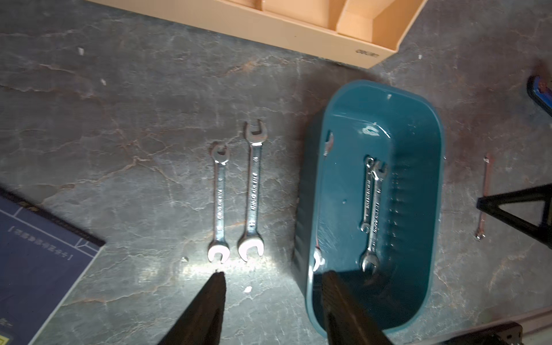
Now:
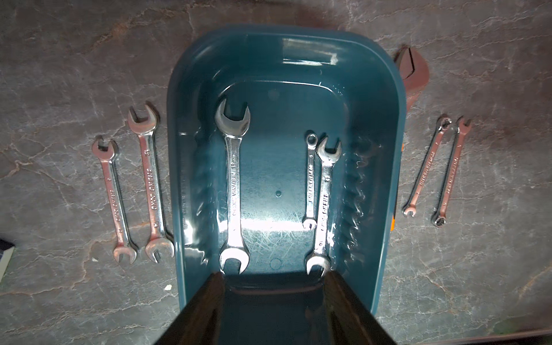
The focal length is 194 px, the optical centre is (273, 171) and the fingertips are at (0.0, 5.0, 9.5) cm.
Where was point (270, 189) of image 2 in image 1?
[339, 198]
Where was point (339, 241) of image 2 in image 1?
[386, 242]
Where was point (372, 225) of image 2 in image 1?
[422, 223]
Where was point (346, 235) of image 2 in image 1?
[392, 236]
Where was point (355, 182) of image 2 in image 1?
[399, 195]
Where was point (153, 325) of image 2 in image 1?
[227, 334]
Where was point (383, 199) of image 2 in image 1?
[431, 204]
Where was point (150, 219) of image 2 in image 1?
[246, 219]
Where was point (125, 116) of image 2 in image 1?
[241, 128]
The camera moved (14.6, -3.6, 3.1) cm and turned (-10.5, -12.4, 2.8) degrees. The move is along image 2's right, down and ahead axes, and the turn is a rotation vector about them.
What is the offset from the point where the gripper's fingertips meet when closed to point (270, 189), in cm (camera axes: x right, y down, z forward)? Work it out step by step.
Match in image 1: (339, 198)
Lens distortion: small
Corrected for the turn = (339, 198) rotated by (10.5, 12.4, -2.8) degrees = (390, 158)
Shift in x = 390 - 270 = 120 px
Pixels from centre = 390 - 273 = 117 px
Depth = (focal length * move right - pixels from centre * move ahead) / shift = (194 * 14.6 - 117 * 3.1) / 120 = (2832.4 - 362.7) / 120 = 2469.7 / 120 = 20.6 cm
Right of the camera = (x - centre x) * depth / focal length = (270 - 273) * 20.6 / 194 = -0.3 cm
Down from the camera = (y - centre y) * depth / focal length = (189 - 171) * 20.6 / 194 = 1.9 cm
Offset = (right, down, depth) - fingertips = (-0.3, 1.9, 20.6) - (0.0, 5.0, 9.5) = (-0.3, -3.1, 11.1) cm
If I closed now, would that point be between the fingertips? no
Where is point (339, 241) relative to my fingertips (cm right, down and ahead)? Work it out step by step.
Match in image 1: (386, 242)
Lens distortion: small
Corrected for the turn = (386, 242) rotated by (10.5, 12.4, -2.8) degrees = (446, 205)
Shift in x = 446 - 339 = 107 px
Pixels from centre = 446 - 273 = 173 px
Depth = (focal length * move right - pixels from centre * move ahead) / shift = (194 * 14.6 - 173 * 3.1) / 107 = (2832.4 - 536.3) / 107 = 2296.1 / 107 = 21.5 cm
Right of the camera ≈ 7.2 cm
Down from the camera ≈ 7.2 cm
Offset = (right, down, depth) - fingertips = (7.2, 7.2, 21.5) - (0.0, 5.0, 9.5) = (7.2, 2.2, 12.0) cm
If I closed now, would that point be between the fingertips? no
